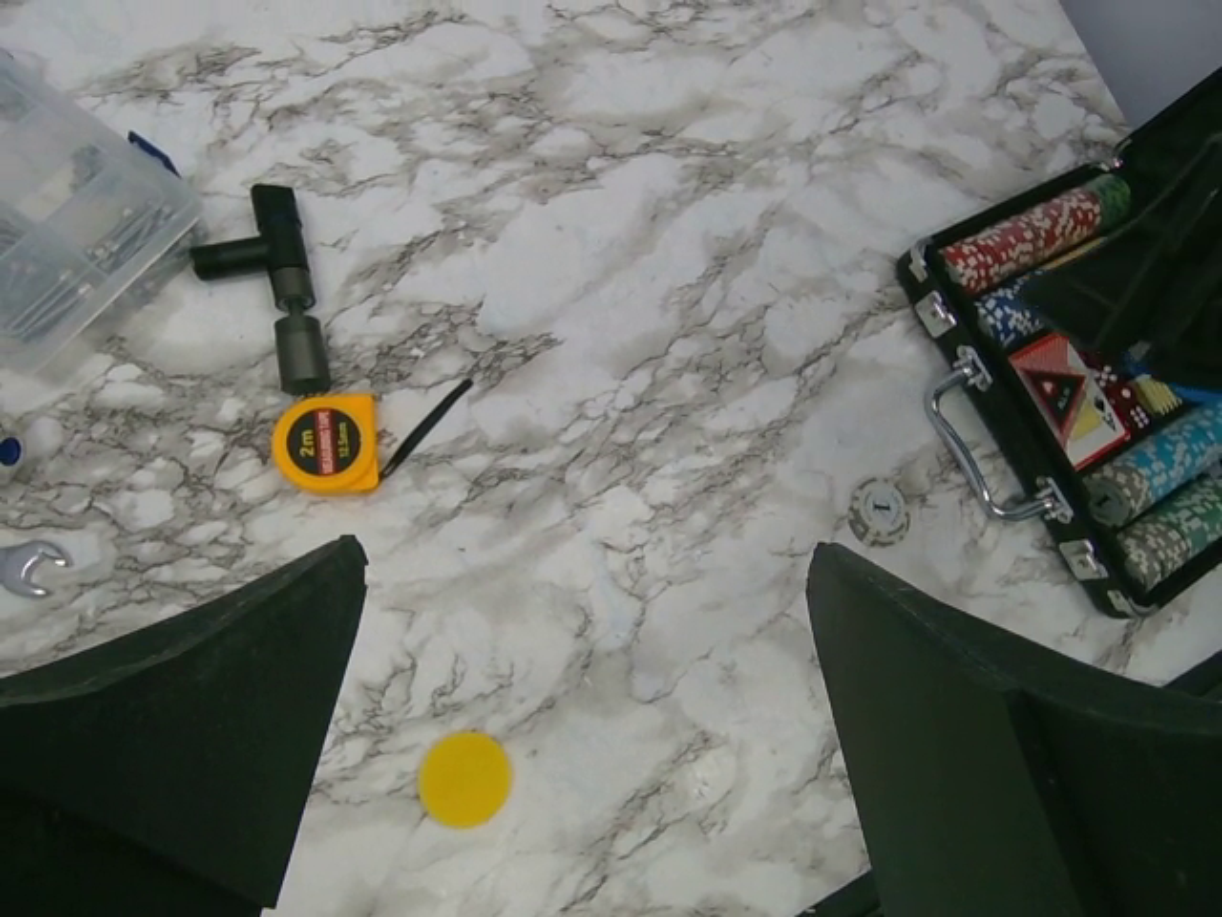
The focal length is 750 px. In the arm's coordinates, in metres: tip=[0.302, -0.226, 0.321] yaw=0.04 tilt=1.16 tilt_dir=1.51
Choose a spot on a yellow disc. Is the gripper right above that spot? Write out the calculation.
Yellow disc: at (464, 772)
Spot straight below the gripper: (487, 640)
Offset right in the image ≈ -0.010 m
Offset up in the image ≈ -0.072 m
Image right, in the arm's axes = (cos(yaw), sin(yaw)) = (cos(0.04), sin(0.04)) = (0.999, 0.040)
Image up, in the arm's axes = (-sin(yaw), cos(yaw)) = (-0.040, 0.999)
Move = offset right · image right + offset up · image up = -0.010 · (0.999, 0.040) + (-0.072) · (-0.040, 0.999) = (-0.007, -0.072) m
Target = tip + move = (0.302, -0.226) + (-0.007, -0.072) = (0.295, -0.298) m
Length of the move = √((-0.007)² + (-0.072)²) = 0.072 m
Lined up (within 0.02 m)? 0.072 ≥ 0.02, so no
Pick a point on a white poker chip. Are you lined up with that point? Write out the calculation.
White poker chip: at (881, 520)
Spot straight below the gripper: (487, 640)
Offset right in the image ≈ 0.253 m
Offset up in the image ≈ 0.080 m
Image right, in the arm's axes = (cos(yaw), sin(yaw)) = (cos(0.04), sin(0.04)) = (0.999, 0.040)
Image up, in the arm's axes = (-sin(yaw), cos(yaw)) = (-0.040, 0.999)
Move = offset right · image right + offset up · image up = 0.253 · (0.999, 0.040) + 0.080 · (-0.040, 0.999) = (0.250, 0.090) m
Target = tip + move = (0.302, -0.226) + (0.250, 0.090) = (0.552, -0.136) m
Length of the move = √(0.250² + 0.090²) = 0.266 m
Lined up (within 0.02 m)? 0.266 ≥ 0.02, so no
